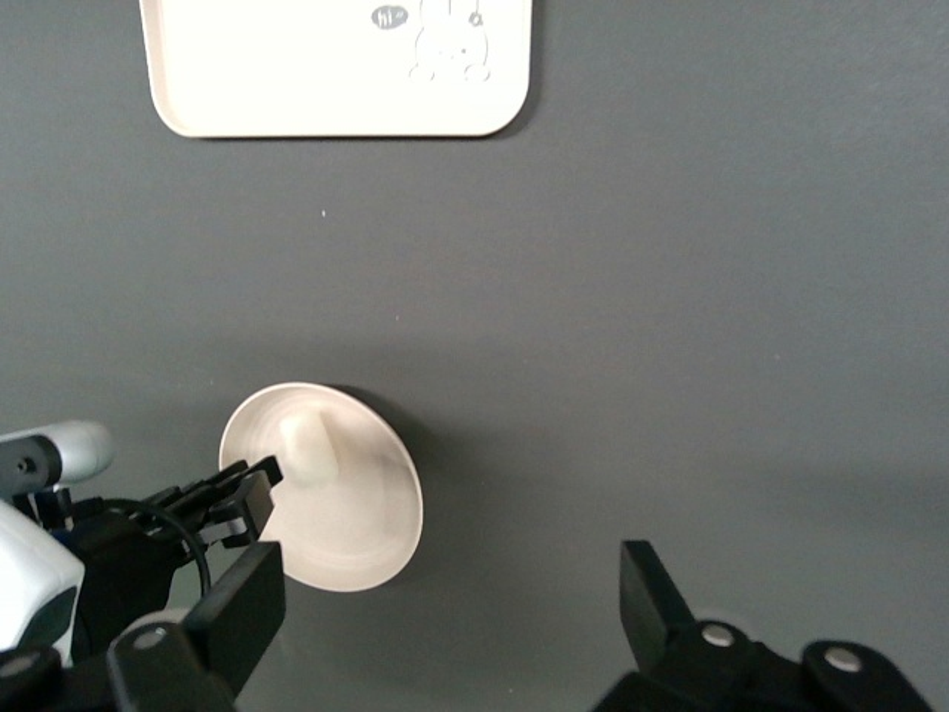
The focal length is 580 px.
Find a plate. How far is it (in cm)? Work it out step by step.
Position in the image: (349, 528)
Endpoints: (271, 385), (386, 581)
Size in the image = sqrt((386 - 271)**2 + (581 - 385)**2) = 227 px
Real size ~ 19.8 cm
Depth = focal length * real size / size in the image = 580 * 19.8 / 227 = 50.6 cm
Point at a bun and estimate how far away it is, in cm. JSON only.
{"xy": [309, 447], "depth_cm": 51.0}
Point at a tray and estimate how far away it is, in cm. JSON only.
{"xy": [334, 67], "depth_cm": 41.9}
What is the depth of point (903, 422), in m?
0.39
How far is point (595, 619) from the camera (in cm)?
49.0
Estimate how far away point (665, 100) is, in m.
0.37
